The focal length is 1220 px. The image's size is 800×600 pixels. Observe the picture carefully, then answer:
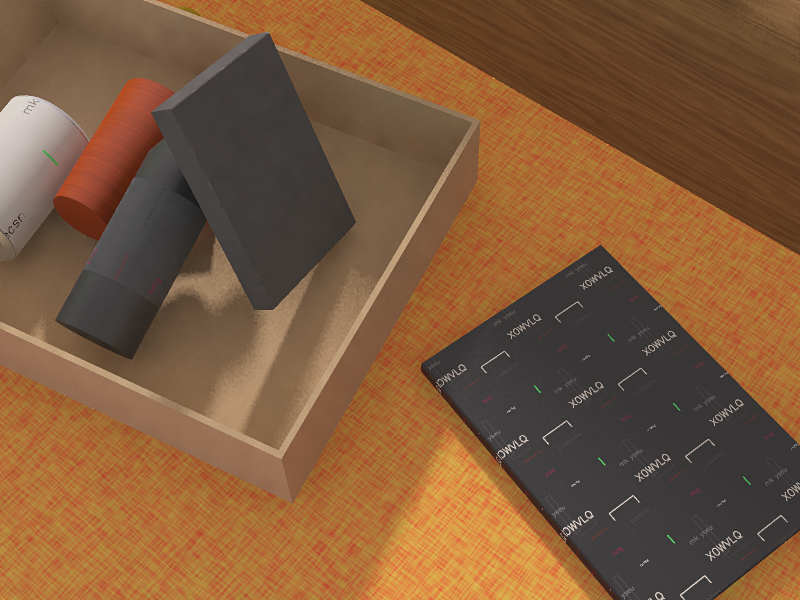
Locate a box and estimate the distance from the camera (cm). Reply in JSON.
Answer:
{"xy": [256, 169], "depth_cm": 84.4}

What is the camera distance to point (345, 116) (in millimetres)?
967

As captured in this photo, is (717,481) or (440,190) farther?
(440,190)

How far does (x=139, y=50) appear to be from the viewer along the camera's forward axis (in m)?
1.03

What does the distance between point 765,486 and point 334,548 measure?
290mm

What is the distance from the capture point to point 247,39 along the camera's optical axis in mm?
862

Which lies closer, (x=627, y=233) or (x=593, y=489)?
(x=593, y=489)

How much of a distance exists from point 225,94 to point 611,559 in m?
0.40

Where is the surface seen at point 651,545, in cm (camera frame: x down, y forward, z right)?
(16.0, 79.5, 16.4)

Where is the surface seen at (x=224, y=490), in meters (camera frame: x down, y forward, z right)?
(0.130, 0.833, -0.120)

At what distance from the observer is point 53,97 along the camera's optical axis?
1012mm

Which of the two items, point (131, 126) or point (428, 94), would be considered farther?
point (428, 94)

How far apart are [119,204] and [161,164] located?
4.3cm

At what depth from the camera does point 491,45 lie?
134.1 cm

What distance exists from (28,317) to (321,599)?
309mm

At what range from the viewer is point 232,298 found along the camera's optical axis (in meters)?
0.91

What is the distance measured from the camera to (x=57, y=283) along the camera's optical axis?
3.012 ft

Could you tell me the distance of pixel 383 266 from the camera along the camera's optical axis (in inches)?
36.22
